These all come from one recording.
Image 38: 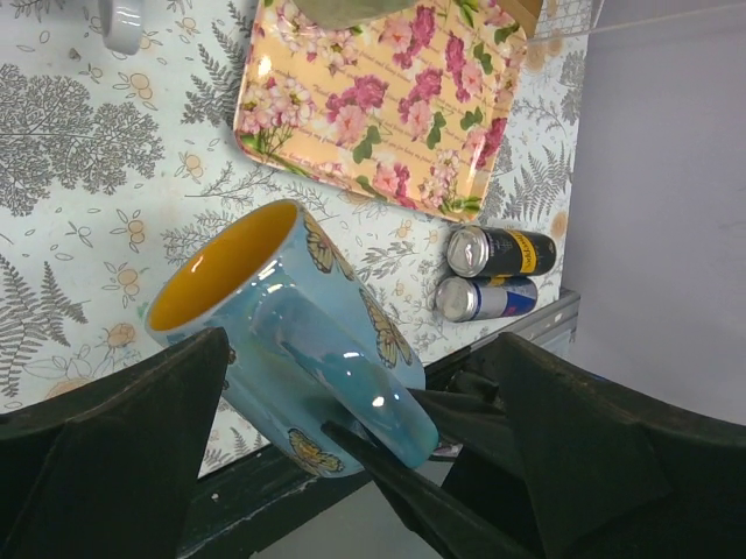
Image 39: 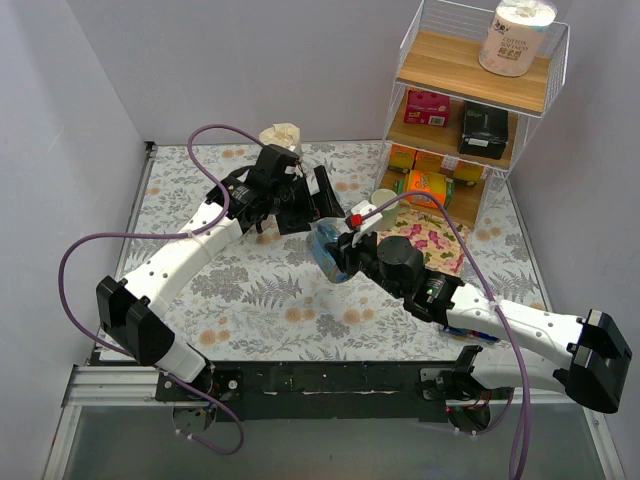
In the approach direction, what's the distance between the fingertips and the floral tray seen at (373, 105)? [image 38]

around 29.8 cm

